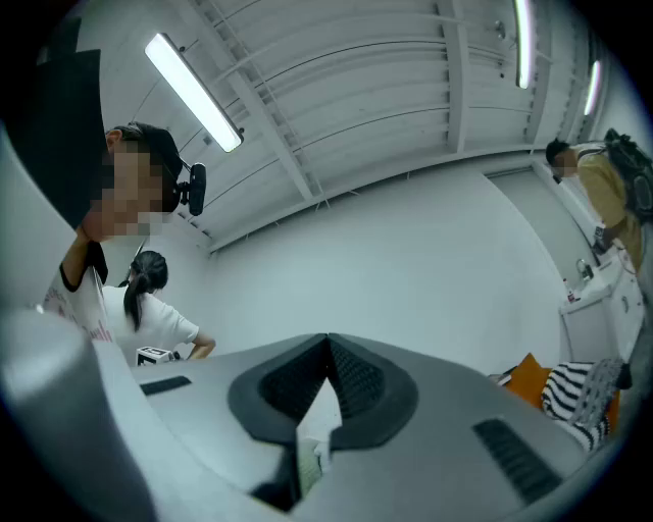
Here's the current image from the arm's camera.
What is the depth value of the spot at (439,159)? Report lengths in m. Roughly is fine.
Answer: 1.28 metres.
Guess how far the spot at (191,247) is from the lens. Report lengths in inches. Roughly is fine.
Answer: 70 inches.
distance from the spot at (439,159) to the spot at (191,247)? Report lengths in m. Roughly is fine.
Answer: 3.31 metres.
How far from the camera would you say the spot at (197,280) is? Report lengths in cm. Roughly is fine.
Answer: 176 centimetres.
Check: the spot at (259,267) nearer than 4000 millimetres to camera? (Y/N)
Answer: Y.
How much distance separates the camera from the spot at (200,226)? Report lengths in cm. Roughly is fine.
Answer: 184 centimetres.
